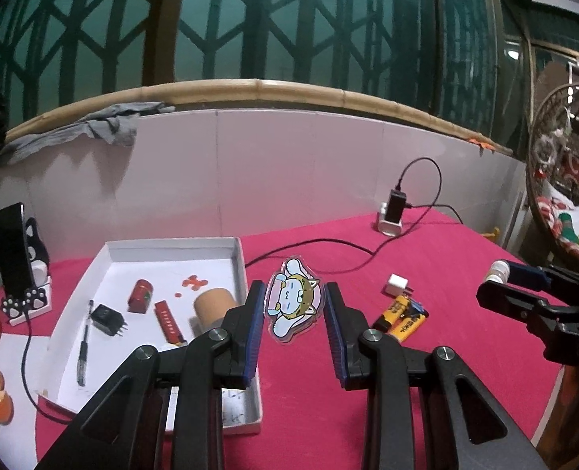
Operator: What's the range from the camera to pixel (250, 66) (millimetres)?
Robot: 492
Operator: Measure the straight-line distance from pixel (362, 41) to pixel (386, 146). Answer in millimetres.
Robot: 433
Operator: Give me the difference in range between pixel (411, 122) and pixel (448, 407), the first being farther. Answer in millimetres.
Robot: 579
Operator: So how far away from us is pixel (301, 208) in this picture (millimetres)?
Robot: 530
